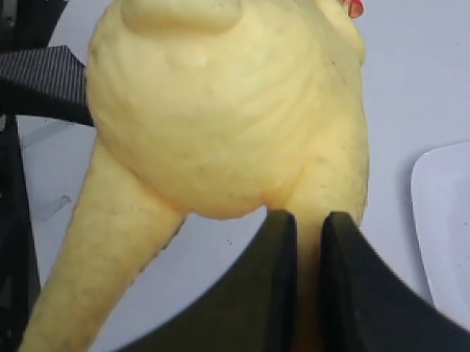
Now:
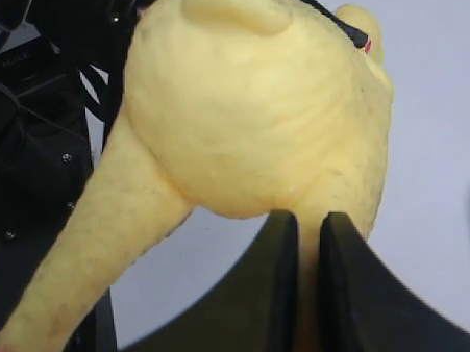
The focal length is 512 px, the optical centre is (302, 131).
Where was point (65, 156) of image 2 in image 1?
out of view
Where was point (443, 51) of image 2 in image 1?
[377, 36]
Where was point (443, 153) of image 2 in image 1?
[375, 134]
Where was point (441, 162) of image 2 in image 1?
[373, 144]
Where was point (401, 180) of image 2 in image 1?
hidden
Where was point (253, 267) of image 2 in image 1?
on the gripper
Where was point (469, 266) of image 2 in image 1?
[398, 241]
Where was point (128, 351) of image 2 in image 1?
on the gripper
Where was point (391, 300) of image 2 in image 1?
on the gripper
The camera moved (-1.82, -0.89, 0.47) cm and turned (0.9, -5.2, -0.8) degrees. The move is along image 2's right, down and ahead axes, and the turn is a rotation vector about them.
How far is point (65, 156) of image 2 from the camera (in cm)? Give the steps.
Same point in image 1: out of view, so can't triangulate
Depth ~ 58.6 cm
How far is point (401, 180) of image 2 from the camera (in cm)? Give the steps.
Same point in image 1: hidden, so can't triangulate
Depth ~ 50.6 cm
